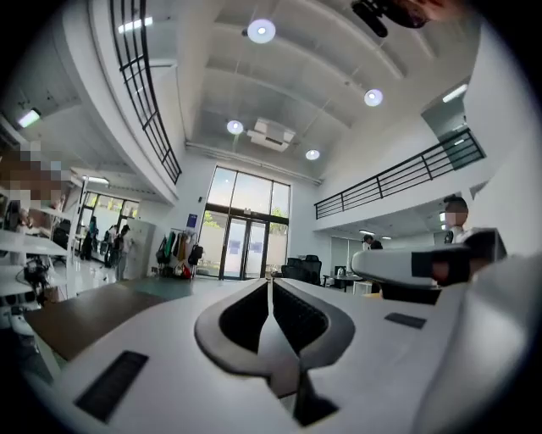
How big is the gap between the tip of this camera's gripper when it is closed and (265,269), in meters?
5.241

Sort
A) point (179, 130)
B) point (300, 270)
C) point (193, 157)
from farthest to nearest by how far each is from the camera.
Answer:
point (193, 157) → point (179, 130) → point (300, 270)

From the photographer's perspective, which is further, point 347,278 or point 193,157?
point 193,157

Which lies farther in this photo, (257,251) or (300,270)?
(257,251)

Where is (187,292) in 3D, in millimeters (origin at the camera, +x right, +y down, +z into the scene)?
(-2008, 1846, 2553)

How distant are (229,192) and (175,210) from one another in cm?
215.6

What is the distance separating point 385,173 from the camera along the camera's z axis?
3.052m

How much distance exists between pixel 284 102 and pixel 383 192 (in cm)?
448.0

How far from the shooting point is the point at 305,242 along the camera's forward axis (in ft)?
18.233

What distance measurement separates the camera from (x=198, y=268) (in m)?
4.026

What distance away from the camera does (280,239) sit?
17.904 ft

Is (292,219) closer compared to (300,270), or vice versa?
(300,270)

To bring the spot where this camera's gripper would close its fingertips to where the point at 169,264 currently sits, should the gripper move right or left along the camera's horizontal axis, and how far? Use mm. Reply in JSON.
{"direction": "left", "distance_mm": 3149}

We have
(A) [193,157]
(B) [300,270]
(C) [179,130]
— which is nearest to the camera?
(B) [300,270]

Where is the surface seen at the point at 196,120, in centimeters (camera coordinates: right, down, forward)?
(-281.4, -371.1, 387.2)

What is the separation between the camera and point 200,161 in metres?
4.583

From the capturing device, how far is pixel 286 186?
20.315ft

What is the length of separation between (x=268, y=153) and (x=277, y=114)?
1.767 metres

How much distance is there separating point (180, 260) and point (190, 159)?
150.38 inches

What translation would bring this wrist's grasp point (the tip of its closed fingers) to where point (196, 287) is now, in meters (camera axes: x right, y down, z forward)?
(-1.995, 1.890, 2.850)

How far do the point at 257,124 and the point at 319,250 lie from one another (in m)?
5.865

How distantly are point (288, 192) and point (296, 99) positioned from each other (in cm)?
392.1

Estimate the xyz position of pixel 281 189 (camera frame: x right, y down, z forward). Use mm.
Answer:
(565, -1306, 6035)

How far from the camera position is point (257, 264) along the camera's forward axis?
15.977 ft

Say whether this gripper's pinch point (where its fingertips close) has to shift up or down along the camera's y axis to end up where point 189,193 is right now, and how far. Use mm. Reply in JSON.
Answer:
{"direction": "up", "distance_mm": 887}

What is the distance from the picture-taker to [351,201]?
14.101ft

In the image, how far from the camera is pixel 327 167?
18.428 feet
